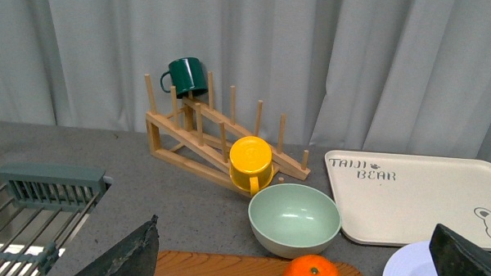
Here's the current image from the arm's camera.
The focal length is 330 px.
The mint-green bowl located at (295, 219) is located 436mm from the end effector's fingertips.
